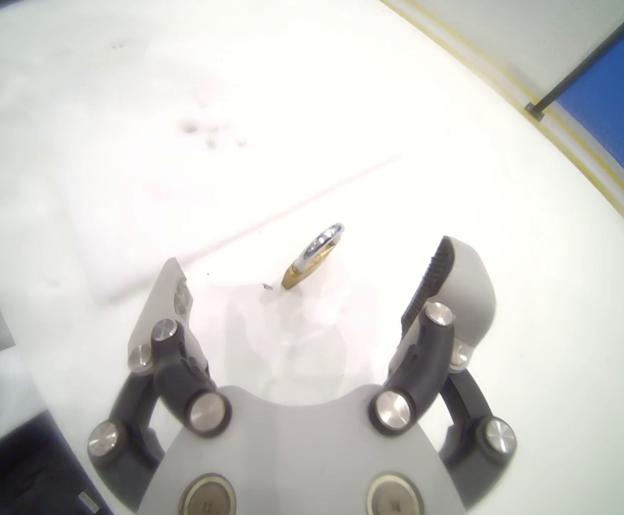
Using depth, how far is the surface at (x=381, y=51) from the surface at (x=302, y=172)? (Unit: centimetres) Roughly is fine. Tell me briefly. Around 25 cm, point to point.
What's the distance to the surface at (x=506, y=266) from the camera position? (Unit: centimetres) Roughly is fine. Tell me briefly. About 24 cm.
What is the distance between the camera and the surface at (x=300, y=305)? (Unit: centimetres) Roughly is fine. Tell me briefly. 18 cm.
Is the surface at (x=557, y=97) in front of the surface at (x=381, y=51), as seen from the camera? No
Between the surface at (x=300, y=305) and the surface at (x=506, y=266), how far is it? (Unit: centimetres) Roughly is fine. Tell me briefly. Close to 21 cm.
